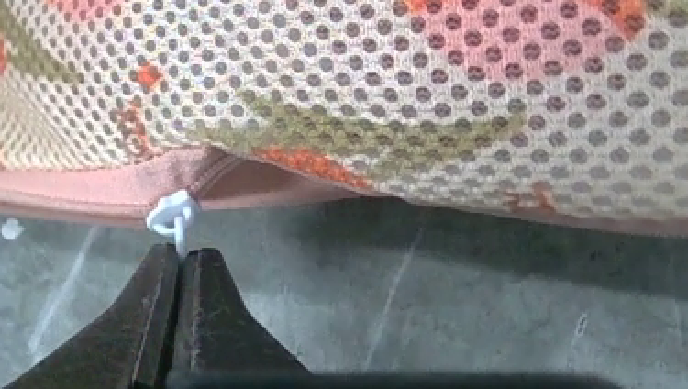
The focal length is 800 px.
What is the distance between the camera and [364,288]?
0.163m

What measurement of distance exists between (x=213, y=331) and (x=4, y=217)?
13.3 cm

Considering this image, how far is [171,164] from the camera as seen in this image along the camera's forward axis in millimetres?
142

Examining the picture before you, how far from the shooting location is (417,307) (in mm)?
158

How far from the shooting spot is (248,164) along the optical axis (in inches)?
5.52

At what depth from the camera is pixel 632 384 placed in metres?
0.142

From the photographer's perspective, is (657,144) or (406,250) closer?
(657,144)

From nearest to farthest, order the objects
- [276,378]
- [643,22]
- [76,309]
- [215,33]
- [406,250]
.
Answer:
[276,378]
[643,22]
[215,33]
[406,250]
[76,309]

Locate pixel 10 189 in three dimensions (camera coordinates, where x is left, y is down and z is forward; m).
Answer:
(0.072, -0.001, 0.164)

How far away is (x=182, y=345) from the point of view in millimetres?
94

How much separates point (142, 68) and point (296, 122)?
0.033m

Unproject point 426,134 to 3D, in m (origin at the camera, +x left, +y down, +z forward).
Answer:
(-0.012, -0.009, 0.120)

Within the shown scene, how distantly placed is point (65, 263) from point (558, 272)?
0.119 m

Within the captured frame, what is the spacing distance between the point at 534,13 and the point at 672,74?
0.019 meters

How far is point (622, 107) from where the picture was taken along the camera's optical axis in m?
0.110

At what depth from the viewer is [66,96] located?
15.1cm

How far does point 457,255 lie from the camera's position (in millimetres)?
155

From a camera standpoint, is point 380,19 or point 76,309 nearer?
point 380,19

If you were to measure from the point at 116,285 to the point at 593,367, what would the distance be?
0.353 feet

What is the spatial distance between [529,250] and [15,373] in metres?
0.137

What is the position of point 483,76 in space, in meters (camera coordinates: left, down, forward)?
(-0.019, -0.017, 0.117)

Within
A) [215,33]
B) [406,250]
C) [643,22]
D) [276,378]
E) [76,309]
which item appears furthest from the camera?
[76,309]

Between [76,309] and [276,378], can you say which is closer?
[276,378]
